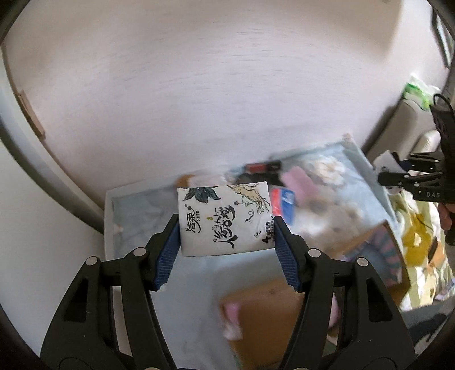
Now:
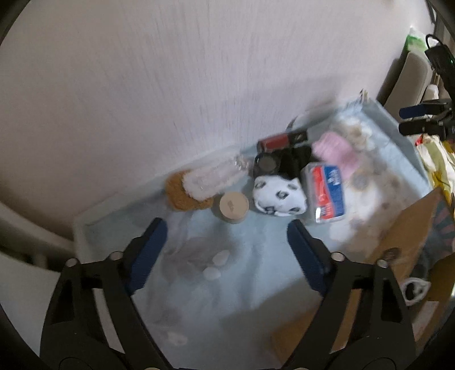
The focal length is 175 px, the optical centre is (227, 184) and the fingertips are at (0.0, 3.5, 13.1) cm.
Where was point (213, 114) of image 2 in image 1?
[214, 146]
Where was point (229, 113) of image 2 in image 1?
[224, 145]
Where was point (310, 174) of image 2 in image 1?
[270, 192]
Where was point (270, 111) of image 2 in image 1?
[254, 148]
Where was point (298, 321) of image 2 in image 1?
[242, 292]
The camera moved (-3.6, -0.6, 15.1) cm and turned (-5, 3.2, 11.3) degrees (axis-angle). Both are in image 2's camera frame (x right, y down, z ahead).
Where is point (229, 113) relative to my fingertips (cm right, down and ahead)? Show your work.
Same point in image 1: (224, 145)
Lens distortion: too large to triangulate
Depth ≈ 16.5 cm
Right of the camera ≈ 0.1 cm
Down from the camera ≈ -7.1 cm
From the fingertips = (right, down, depth) - fingertips = (0.1, -7.1, 16.5) - (0.0, 3.5, 13.1) = (0.1, -10.6, 3.4) cm
Between the fingers? no
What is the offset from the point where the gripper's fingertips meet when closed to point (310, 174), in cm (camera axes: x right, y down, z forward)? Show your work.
Same point in image 1: (270, 192)
Lens distortion: too large to triangulate
Depth ≈ 19.6 cm
Right of the camera ≈ 10.0 cm
Down from the camera ≈ -1.3 cm
From the fingertips = (right, down, depth) - fingertips = (10.0, -1.3, 19.6) - (0.0, 3.5, 13.1) = (10.0, -4.8, 6.5) cm
Between the fingers? no
